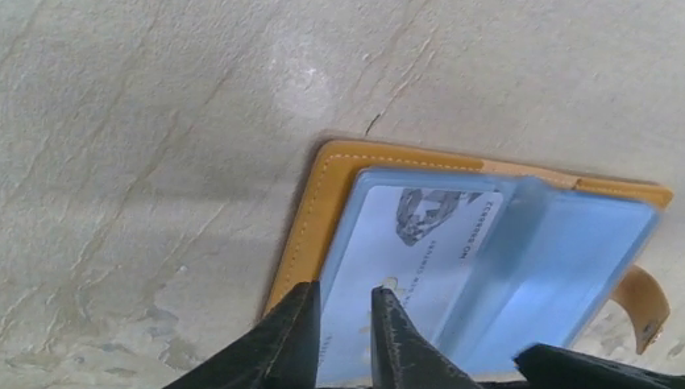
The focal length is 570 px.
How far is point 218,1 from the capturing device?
132 millimetres

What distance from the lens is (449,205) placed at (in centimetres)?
18.4

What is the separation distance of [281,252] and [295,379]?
0.092 m

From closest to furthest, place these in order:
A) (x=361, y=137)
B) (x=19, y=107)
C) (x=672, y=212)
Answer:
1. (x=19, y=107)
2. (x=361, y=137)
3. (x=672, y=212)

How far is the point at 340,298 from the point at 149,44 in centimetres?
10.1

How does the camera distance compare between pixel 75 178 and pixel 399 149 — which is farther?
pixel 399 149

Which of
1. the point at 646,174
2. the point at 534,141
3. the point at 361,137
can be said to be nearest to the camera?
the point at 361,137

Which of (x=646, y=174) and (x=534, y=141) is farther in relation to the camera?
(x=646, y=174)

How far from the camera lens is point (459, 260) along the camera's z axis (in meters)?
0.203

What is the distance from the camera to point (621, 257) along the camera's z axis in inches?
9.01

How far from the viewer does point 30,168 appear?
5.55 inches

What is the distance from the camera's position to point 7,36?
0.123 m

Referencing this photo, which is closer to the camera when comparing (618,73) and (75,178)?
(75,178)

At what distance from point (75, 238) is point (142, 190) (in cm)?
2.2

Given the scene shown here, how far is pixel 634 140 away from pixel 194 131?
0.160 meters

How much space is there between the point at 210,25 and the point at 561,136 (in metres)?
0.124

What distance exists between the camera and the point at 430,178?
0.175 m

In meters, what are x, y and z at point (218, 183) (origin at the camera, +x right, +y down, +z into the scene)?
(-0.034, -0.003, 0.160)

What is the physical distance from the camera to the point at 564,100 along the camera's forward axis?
0.606 feet

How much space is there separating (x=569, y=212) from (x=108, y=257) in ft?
0.504

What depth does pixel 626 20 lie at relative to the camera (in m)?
0.174

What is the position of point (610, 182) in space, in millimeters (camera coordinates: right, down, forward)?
(104, -5, 212)

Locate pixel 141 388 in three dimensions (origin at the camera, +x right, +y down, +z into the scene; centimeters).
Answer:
(-6.9, 6.7, 19.9)
